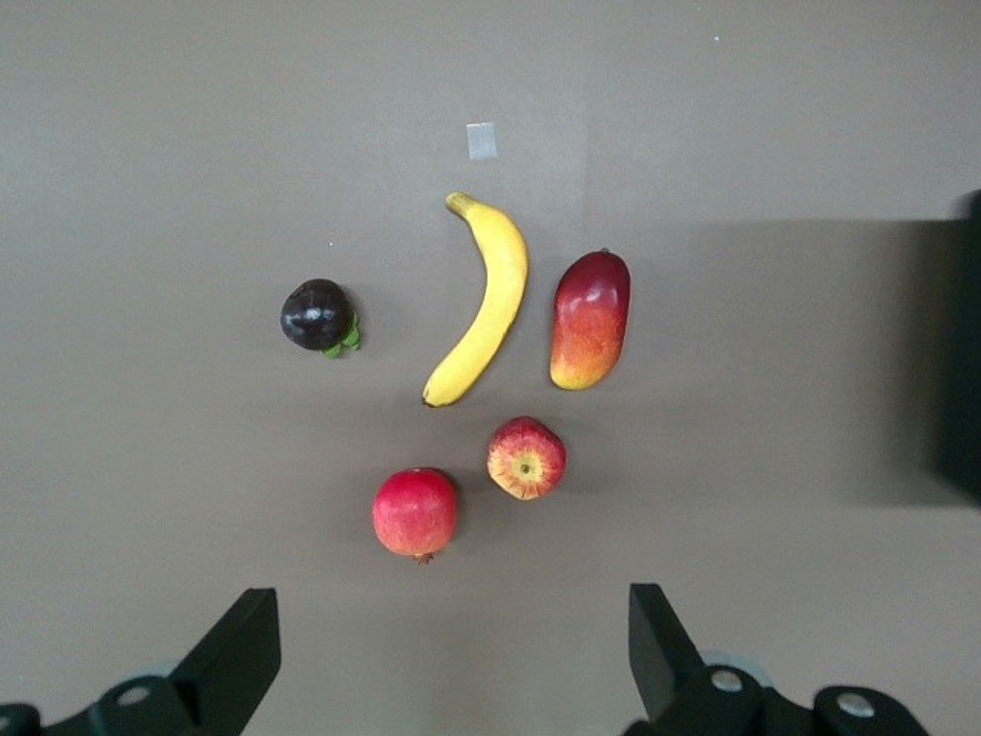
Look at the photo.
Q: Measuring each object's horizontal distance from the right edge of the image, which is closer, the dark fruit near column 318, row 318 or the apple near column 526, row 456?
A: the apple
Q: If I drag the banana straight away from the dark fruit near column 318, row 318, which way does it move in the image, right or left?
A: right
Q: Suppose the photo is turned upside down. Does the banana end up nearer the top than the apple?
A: no
